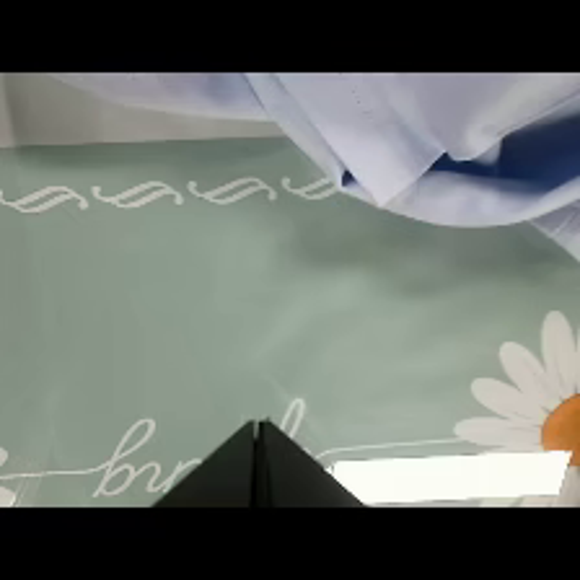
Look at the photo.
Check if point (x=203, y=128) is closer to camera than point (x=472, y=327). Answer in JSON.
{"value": true}
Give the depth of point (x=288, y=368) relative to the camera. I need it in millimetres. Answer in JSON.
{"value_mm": 267}
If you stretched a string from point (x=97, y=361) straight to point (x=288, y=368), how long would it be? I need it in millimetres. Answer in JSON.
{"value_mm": 84}
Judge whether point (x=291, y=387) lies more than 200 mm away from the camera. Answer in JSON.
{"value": true}
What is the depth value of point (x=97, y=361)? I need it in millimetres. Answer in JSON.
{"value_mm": 256}
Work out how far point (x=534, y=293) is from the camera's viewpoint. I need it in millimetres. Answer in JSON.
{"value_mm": 268}
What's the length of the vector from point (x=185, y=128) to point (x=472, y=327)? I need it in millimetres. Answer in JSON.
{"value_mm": 153}
